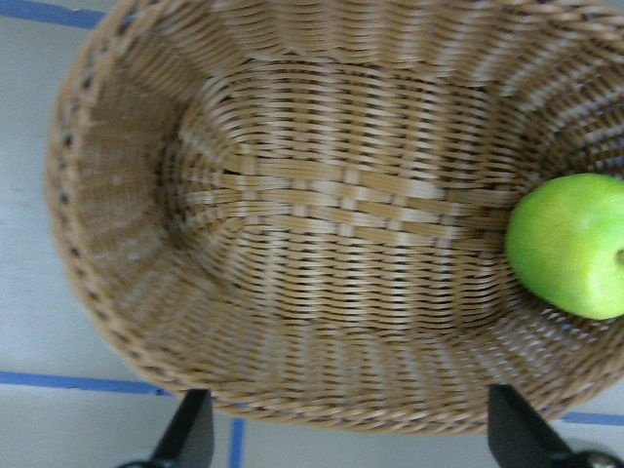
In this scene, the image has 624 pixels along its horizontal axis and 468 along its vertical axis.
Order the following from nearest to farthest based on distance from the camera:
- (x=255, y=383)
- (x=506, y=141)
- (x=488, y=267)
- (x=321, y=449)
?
(x=255, y=383), (x=506, y=141), (x=488, y=267), (x=321, y=449)

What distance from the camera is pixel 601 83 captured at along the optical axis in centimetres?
24.4

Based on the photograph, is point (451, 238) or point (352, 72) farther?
point (451, 238)

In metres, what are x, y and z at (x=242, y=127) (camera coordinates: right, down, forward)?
(-0.044, -0.061, 0.265)

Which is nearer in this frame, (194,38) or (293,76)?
(194,38)

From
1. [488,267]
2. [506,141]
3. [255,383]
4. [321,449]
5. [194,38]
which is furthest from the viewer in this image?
[321,449]

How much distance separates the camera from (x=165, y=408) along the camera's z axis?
0.320 m

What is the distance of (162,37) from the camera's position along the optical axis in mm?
207

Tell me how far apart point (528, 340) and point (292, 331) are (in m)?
0.159

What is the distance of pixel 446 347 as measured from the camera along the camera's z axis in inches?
12.15

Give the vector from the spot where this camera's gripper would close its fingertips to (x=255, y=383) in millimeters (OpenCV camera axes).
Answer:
(-46, 27, 97)

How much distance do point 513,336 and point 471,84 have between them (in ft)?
0.558

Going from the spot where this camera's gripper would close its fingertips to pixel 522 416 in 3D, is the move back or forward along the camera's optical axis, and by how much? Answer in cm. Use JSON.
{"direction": "back", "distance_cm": 3.7}

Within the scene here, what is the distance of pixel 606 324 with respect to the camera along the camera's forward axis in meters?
0.281

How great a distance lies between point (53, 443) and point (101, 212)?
0.202 m

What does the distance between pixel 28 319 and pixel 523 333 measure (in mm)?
329

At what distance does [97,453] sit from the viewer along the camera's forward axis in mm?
327

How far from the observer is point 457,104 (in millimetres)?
277

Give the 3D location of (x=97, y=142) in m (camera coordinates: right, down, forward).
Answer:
(-0.105, -0.042, 0.215)

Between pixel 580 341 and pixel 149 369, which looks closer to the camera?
pixel 149 369

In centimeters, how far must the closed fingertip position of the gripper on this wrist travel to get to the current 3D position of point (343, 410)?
10.6

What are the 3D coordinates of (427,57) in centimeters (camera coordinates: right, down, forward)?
(6.2, -9.8, 25.5)

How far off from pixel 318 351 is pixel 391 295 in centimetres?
6.1

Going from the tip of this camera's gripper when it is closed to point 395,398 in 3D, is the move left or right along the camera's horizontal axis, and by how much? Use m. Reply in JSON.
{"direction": "right", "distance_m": 0.036}

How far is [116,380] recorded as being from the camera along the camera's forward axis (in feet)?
1.020

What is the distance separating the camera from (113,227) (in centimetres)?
23.9

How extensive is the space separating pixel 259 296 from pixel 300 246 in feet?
0.145
